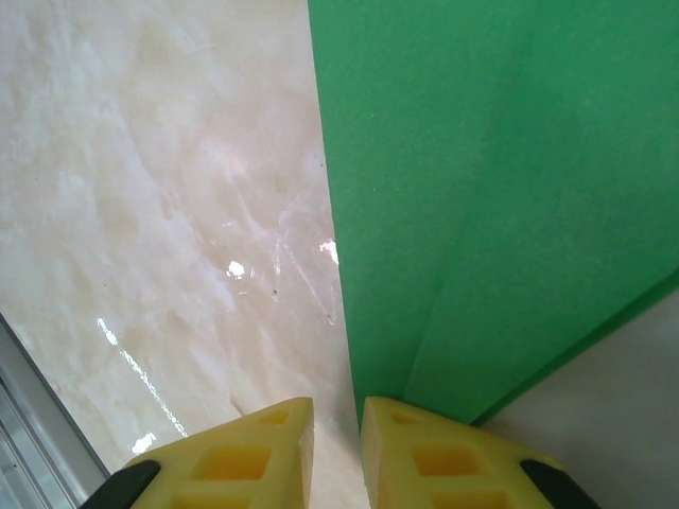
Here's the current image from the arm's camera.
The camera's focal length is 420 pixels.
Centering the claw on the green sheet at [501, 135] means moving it 0.03 m right and 0.06 m up.
